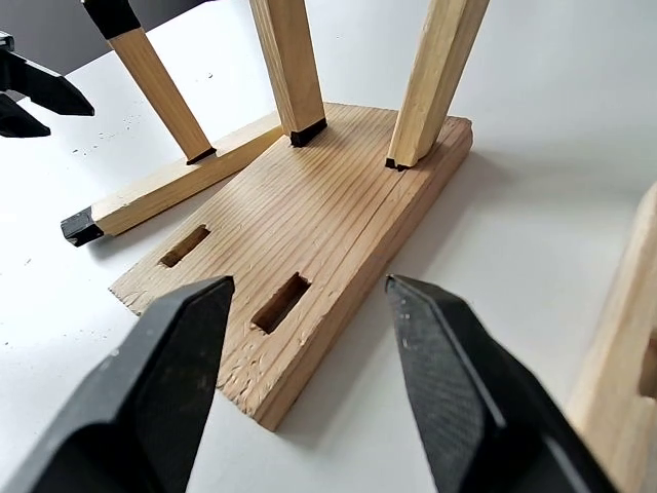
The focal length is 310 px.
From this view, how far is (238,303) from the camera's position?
0.535 ft

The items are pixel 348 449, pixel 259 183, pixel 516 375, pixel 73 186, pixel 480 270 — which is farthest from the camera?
pixel 73 186

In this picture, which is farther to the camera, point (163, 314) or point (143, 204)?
point (143, 204)

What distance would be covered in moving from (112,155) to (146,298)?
0.263m

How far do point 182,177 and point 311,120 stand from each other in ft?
0.383

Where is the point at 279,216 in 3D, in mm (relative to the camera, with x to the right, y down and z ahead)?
(-26, -31, 199)

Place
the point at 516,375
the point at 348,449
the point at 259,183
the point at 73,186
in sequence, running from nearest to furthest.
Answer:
the point at 516,375, the point at 348,449, the point at 259,183, the point at 73,186

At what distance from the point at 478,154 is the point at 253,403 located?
224 mm

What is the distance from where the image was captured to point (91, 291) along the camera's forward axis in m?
0.227

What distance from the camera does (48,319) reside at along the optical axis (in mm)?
217

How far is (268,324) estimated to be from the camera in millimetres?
160

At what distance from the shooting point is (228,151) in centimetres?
26.9

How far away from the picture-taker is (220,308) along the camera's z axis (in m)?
0.092

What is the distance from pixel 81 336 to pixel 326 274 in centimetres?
16.9

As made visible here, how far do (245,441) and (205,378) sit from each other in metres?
0.083

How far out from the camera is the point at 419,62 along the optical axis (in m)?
0.162

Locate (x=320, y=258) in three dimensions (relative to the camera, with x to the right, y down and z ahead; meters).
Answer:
(0.000, -0.004, 0.171)

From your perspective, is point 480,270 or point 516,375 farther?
point 480,270

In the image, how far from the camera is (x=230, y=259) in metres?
0.184

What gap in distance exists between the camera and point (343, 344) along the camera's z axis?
16.3 centimetres

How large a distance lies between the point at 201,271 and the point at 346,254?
86 millimetres

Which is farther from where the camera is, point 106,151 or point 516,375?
point 106,151

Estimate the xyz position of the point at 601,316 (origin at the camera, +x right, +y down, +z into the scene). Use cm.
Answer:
(13.0, 2.4, 14.4)
